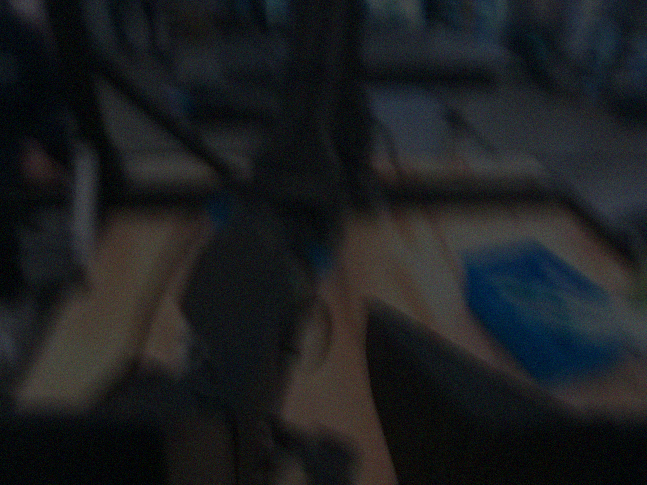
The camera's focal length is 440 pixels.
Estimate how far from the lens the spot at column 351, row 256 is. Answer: 23.2 inches
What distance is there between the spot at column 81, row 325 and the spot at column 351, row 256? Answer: 13.2 inches
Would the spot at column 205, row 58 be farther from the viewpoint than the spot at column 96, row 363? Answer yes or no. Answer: yes
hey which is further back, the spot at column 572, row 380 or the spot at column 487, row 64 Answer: the spot at column 487, row 64
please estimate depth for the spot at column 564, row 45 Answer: 170.4 inches
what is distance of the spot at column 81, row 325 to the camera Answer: 17.8 inches
